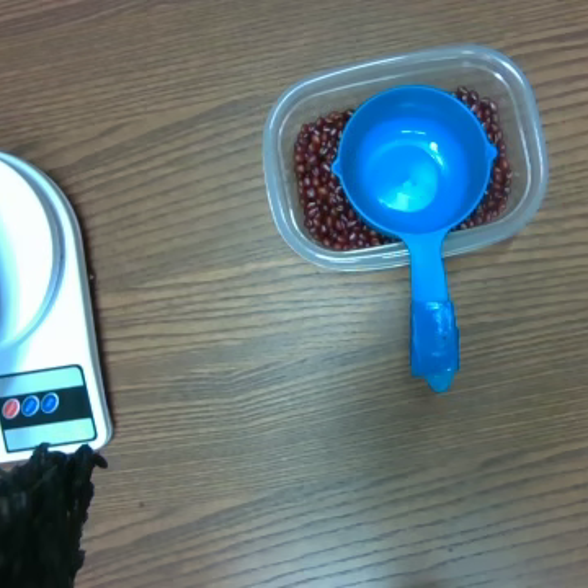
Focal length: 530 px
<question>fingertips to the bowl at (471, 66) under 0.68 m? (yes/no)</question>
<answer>yes</answer>
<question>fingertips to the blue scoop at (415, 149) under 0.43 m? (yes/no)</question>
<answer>yes</answer>
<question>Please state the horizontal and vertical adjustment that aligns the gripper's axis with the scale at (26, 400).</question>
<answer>0.227 m to the left and 0.150 m down</answer>
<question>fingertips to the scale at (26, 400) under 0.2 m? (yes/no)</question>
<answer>no</answer>
